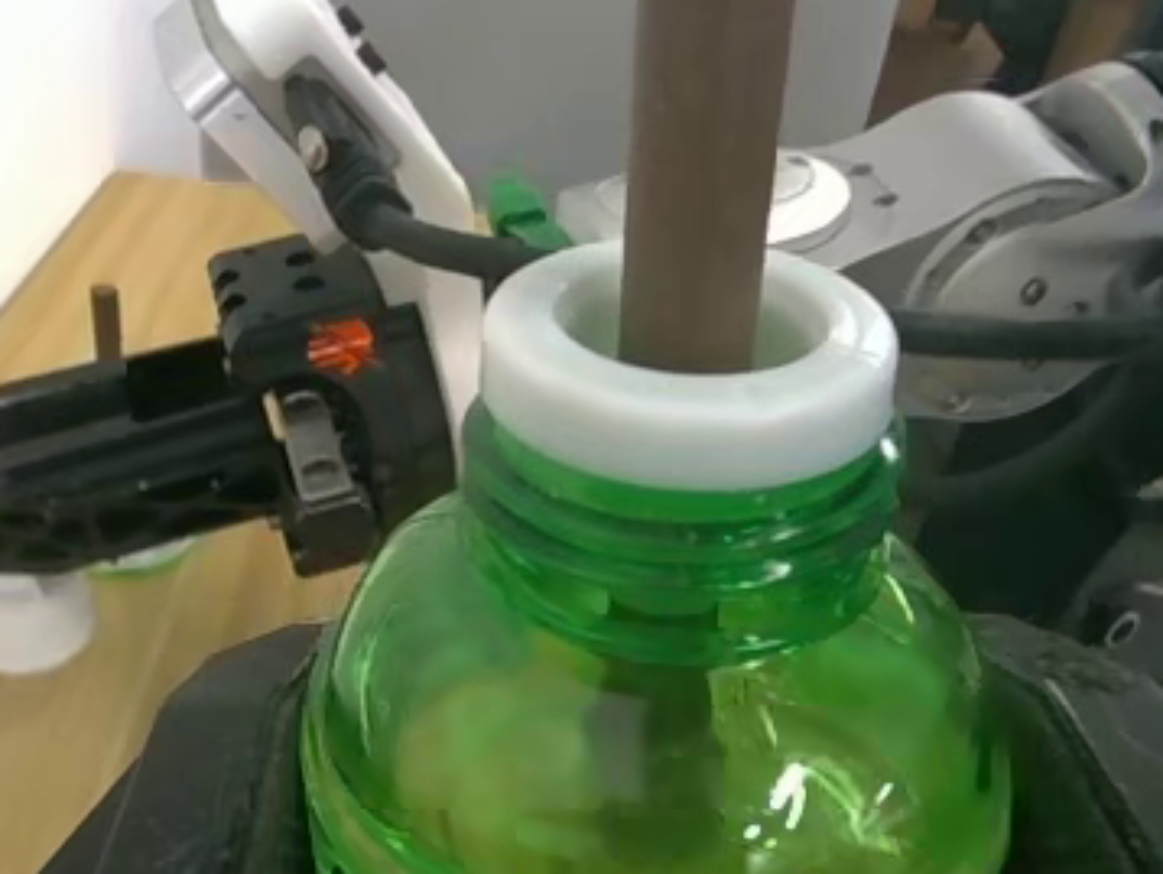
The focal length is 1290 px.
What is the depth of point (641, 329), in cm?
6.7
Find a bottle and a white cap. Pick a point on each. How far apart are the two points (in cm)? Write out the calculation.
Bottle: at (657, 774), depth ~ 6.6 cm
White cap: at (21, 622), depth ~ 27.4 cm
Difference across the image ~ 11.3 cm
Depth difference = 27.4 - 6.6 = 20.8 cm
Straight-line distance = sqrt(difference across the image**2 + depth difference**2) = sqrt(11.3**2 + 20.8**2) = 23.7 cm
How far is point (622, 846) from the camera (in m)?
0.065
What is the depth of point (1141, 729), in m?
0.072
